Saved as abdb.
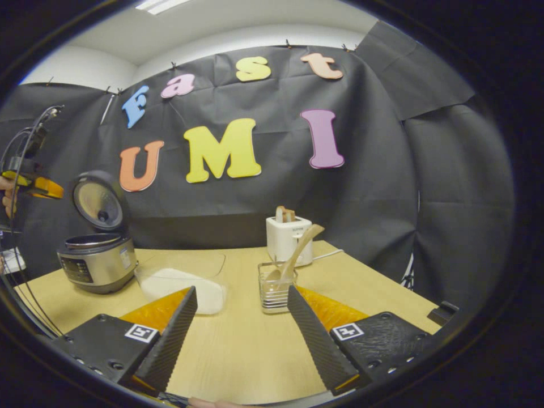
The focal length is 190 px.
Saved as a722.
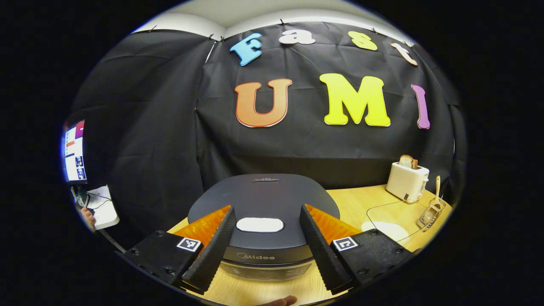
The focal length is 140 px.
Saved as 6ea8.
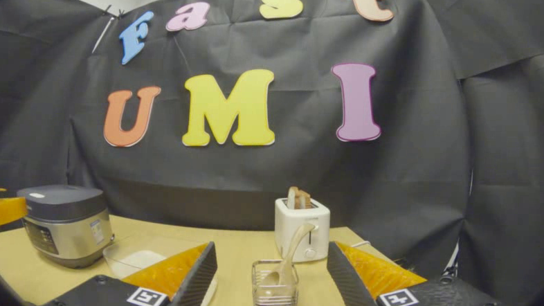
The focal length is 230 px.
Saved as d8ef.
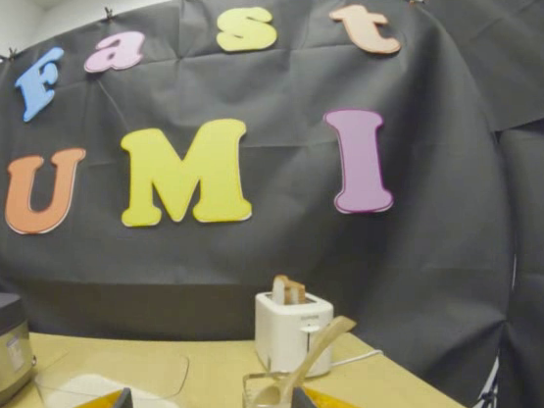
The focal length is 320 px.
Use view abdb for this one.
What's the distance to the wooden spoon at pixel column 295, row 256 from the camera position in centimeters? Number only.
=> 34.8
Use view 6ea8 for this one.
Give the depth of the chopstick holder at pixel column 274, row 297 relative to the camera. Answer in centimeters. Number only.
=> 29.3
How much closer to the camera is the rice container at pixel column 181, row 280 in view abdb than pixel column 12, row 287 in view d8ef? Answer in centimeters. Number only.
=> 46.4
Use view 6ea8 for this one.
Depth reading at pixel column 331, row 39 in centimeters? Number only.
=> 75.1
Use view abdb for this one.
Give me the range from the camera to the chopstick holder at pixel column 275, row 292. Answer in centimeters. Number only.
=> 32.1
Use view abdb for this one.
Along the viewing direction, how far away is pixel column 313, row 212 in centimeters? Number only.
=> 80.4
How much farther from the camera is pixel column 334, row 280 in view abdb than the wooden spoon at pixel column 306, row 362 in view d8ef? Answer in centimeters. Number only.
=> 9.4
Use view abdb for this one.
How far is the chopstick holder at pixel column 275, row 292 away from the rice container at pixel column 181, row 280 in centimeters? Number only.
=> 18.1
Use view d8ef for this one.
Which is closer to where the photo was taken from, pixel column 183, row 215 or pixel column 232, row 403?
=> pixel column 232, row 403
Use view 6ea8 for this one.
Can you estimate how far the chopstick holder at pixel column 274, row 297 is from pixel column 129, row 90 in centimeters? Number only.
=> 105.7
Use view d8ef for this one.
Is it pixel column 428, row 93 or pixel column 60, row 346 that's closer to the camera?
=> pixel column 60, row 346
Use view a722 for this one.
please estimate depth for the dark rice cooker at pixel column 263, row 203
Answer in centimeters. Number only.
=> 16.2
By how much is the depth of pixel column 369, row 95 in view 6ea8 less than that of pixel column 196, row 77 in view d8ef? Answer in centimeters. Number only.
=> 19.8
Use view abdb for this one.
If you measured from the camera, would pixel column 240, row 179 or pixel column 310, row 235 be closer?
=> pixel column 310, row 235
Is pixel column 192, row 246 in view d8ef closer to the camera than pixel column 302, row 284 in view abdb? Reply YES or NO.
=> NO
